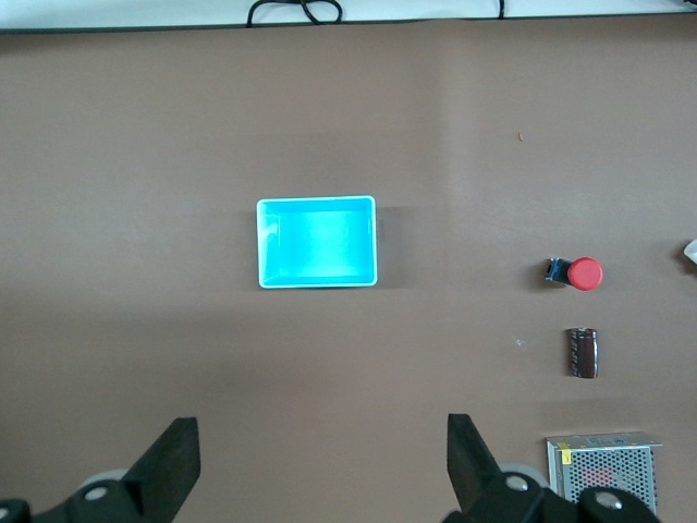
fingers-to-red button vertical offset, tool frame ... 0.028 m up.
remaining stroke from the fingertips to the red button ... 0.323 m.
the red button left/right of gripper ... Right.
